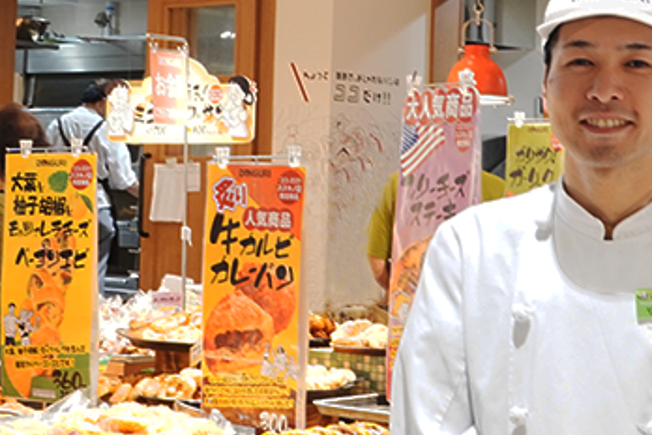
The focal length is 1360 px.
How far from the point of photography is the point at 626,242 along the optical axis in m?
2.01

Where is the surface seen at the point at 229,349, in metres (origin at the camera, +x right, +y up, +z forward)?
(-0.25, -0.34, 3.53)

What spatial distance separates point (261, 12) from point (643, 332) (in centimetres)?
855

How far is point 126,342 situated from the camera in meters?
6.28

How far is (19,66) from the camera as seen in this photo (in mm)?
13312

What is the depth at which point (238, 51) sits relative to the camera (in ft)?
33.8

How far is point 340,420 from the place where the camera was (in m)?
4.02

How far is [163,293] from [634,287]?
14.6 feet

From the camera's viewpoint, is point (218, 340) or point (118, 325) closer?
point (218, 340)

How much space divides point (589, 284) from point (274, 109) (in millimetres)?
8199

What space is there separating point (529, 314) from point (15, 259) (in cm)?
222

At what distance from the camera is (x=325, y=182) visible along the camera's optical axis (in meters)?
9.85

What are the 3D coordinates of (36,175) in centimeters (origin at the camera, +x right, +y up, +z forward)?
(-81, 12, 384)

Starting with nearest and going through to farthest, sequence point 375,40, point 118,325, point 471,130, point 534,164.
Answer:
point 471,130
point 534,164
point 118,325
point 375,40

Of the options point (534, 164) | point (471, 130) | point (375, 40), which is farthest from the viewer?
point (375, 40)

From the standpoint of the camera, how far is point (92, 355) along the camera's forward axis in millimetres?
3771

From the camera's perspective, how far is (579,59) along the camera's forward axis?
1.98 meters

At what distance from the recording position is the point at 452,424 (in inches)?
78.8

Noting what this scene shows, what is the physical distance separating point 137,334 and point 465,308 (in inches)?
168

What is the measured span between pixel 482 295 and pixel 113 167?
8384 mm

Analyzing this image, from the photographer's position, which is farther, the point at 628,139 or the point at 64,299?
the point at 64,299

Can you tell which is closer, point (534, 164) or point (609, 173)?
point (609, 173)

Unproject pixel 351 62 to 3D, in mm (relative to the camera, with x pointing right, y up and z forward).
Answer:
(186, 1128, 9938)
